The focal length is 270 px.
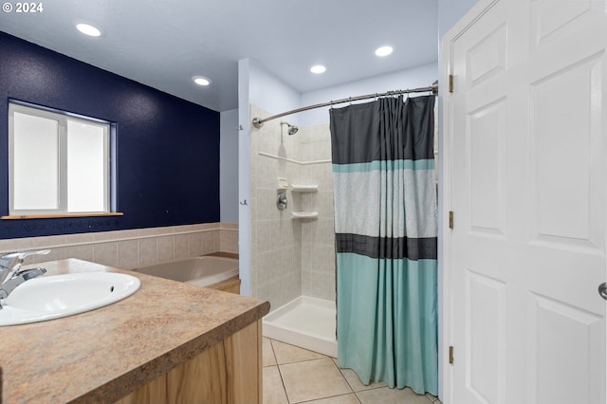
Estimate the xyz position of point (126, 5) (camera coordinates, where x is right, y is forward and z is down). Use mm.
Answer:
(-1097, 1663, -1221)

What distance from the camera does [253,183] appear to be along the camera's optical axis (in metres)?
2.37

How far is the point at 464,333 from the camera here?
4.39ft

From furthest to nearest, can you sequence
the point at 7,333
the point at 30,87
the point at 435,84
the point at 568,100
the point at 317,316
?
the point at 317,316 > the point at 30,87 > the point at 435,84 > the point at 568,100 > the point at 7,333

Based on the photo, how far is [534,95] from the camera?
1012 mm

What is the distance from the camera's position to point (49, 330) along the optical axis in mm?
653

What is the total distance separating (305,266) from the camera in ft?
10.1

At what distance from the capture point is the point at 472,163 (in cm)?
129

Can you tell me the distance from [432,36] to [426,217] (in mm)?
1432

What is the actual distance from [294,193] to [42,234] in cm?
212

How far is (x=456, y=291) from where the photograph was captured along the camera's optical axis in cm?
140

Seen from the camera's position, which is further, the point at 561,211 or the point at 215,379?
the point at 561,211

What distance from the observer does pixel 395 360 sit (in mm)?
1740

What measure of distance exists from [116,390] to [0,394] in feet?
0.53

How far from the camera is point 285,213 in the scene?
9.07 ft

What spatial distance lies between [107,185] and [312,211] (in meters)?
2.04

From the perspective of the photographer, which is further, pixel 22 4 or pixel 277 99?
pixel 277 99

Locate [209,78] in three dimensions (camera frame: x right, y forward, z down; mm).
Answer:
(-941, 2672, -1234)

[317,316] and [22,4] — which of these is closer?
[22,4]

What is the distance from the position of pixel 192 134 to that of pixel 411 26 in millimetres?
2529

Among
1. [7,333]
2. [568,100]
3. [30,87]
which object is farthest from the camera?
[30,87]

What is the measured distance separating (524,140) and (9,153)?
3.11m

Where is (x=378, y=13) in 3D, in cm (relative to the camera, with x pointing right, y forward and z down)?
(50, 179, -126)
